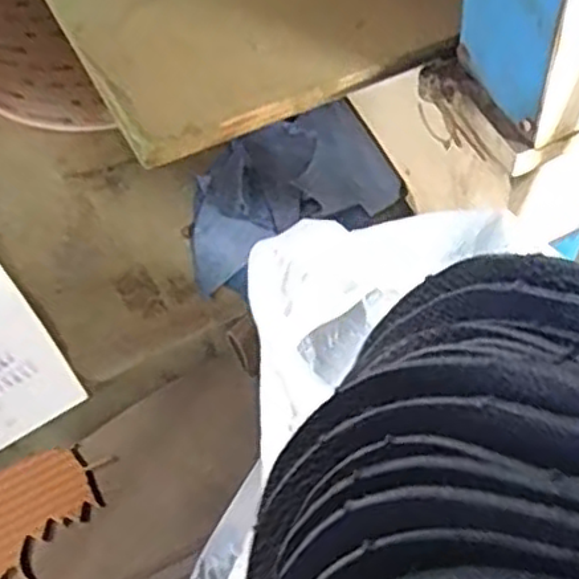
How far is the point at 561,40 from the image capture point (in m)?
0.526

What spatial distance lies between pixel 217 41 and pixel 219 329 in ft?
0.941

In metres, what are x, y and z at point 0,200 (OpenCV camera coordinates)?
(-0.311, -0.089, 0.960)

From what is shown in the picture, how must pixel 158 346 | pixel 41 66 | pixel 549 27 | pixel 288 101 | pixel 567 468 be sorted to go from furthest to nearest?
pixel 41 66, pixel 158 346, pixel 288 101, pixel 549 27, pixel 567 468

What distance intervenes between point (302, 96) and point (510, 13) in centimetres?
16.2

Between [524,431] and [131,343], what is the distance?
0.694m

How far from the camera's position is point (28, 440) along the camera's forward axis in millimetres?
787

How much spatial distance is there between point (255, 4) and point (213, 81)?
101mm

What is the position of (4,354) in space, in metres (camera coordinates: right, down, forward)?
(-0.274, 0.070, 0.823)

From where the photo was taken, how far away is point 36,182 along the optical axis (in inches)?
37.70

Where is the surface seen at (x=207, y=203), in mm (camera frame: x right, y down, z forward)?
(-84, -88, 906)

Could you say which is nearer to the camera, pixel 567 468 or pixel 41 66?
pixel 567 468

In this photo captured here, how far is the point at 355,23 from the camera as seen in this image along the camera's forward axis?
670mm

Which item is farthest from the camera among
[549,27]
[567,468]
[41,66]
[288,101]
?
[41,66]

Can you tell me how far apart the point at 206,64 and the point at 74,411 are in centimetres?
35.8

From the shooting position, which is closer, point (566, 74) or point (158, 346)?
point (566, 74)

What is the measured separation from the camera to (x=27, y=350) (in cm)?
82.4

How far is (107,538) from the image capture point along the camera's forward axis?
1.575 metres

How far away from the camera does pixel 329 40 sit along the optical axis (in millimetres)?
665

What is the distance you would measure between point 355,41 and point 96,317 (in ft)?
1.279

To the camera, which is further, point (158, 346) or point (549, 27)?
point (158, 346)

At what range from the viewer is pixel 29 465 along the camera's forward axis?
5.183 feet

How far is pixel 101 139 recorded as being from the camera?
0.964 meters
